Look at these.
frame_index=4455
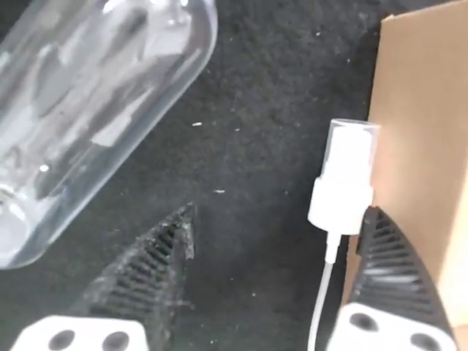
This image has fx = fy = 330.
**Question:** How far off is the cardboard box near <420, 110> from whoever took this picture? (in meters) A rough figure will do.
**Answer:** 0.10 m

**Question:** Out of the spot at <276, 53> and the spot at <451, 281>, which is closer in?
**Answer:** The spot at <276, 53>

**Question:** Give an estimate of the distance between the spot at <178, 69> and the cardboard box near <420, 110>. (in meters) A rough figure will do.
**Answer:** 0.08 m

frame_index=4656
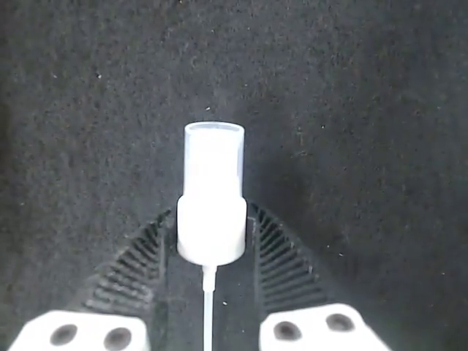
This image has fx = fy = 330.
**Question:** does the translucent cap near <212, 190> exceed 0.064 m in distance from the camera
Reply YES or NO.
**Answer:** YES

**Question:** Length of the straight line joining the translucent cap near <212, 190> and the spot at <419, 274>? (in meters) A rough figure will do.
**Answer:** 0.10 m

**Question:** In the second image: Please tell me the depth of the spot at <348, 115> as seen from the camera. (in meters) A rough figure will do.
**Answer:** 0.14 m

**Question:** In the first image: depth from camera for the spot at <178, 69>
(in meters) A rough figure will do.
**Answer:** 0.12 m

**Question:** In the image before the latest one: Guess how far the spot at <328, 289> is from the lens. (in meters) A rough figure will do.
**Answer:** 0.16 m

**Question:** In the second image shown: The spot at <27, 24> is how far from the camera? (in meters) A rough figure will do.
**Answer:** 0.14 m

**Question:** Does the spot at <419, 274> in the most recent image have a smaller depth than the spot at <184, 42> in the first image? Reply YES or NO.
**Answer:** NO

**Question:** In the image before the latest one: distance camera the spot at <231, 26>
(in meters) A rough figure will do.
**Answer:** 0.12 m

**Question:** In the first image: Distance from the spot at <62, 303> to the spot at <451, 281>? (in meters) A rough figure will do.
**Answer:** 0.19 m

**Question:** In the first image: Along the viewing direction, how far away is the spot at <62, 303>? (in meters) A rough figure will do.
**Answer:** 0.14 m

